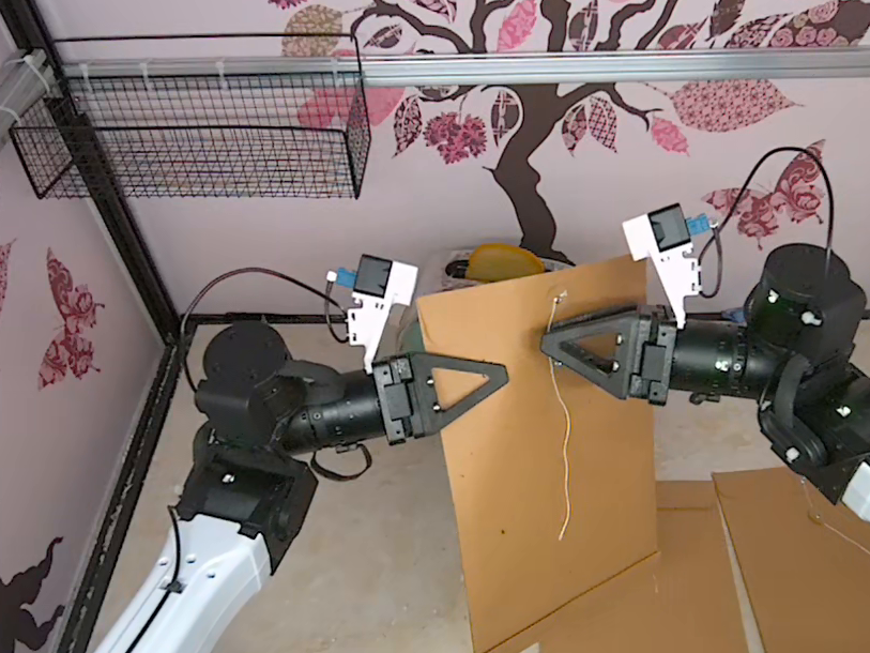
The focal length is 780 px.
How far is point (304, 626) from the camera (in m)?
0.916
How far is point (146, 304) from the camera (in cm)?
119.9
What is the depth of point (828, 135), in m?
1.045
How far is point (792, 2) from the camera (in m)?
0.905
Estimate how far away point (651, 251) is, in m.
0.583
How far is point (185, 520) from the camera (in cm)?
53.6
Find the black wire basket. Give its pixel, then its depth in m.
(157, 140), 1.224 m
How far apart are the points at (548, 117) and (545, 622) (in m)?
0.652
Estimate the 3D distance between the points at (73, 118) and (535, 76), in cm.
56.7
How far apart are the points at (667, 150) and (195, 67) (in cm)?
61.0
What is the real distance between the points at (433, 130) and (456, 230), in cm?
16.6
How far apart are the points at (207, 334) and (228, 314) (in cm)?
5.6
